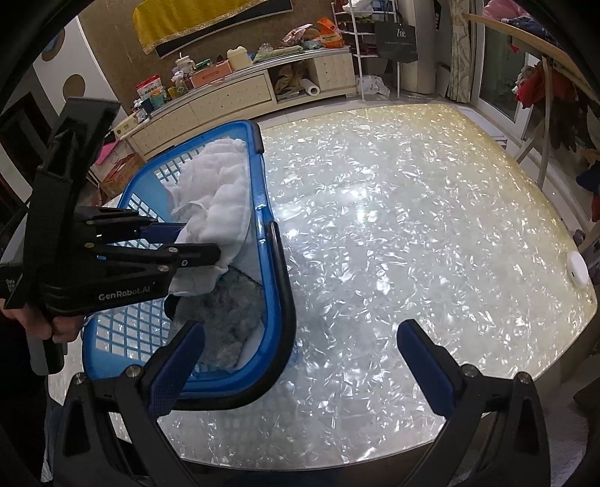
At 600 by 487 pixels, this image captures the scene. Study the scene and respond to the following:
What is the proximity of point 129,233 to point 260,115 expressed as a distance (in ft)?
5.439

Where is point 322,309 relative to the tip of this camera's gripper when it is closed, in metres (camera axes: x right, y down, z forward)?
(0.021, 0.022, 0.111)

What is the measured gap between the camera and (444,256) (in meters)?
0.242

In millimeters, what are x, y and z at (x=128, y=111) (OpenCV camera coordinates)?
(-1522, -1262, 1286)

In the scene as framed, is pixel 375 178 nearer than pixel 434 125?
Yes

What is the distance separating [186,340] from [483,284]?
0.977 feet

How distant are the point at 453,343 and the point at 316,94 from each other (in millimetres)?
1698

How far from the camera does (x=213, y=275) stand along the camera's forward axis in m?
0.182

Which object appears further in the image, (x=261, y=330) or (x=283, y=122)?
(x=283, y=122)

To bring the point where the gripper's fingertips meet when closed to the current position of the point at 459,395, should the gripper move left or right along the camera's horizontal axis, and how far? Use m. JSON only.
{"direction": "right", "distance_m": 0.051}

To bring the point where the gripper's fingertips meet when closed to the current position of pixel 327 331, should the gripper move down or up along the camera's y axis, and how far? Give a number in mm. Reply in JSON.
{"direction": "down", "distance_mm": 43}

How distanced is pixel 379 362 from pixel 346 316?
0.197 ft

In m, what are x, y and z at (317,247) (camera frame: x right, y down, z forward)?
(0.020, -0.009, 0.282)

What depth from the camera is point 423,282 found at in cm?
23.3

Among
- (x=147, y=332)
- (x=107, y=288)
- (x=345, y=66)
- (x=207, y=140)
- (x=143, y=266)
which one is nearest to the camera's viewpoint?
(x=107, y=288)

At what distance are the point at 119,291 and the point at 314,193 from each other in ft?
0.942

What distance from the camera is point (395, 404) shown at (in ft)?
0.570

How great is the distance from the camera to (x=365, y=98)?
1.377m

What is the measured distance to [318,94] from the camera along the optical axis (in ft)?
4.423

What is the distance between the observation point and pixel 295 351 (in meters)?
0.222

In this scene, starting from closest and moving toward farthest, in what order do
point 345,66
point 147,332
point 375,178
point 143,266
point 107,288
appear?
point 107,288
point 143,266
point 147,332
point 375,178
point 345,66

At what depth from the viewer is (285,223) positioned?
1.024 ft

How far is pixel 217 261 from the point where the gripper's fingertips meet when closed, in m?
0.093

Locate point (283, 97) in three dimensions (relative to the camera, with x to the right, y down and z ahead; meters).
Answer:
(-0.132, -1.142, 1.380)

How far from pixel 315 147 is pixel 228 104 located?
1332 millimetres

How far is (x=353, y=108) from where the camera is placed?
4.325 feet
